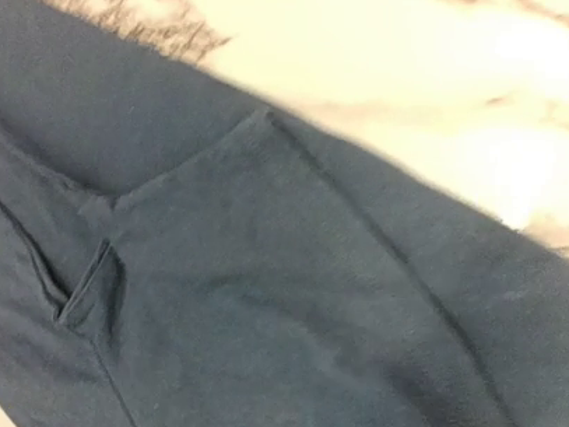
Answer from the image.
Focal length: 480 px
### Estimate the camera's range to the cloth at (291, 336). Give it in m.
Looking through the camera, the cloth at (291, 336) is about 0.193 meters away.

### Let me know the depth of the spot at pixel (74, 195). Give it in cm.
Relative to the camera, the spot at pixel (74, 195) sits at a depth of 25.8 centimeters.

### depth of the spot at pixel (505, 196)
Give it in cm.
In camera coordinates, the spot at pixel (505, 196) has a depth of 17.9 centimeters.

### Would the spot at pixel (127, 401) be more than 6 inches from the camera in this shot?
Yes.

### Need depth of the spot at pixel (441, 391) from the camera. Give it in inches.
In camera coordinates, the spot at pixel (441, 391) has a depth of 6.5 inches.

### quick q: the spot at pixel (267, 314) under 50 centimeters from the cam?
Yes.

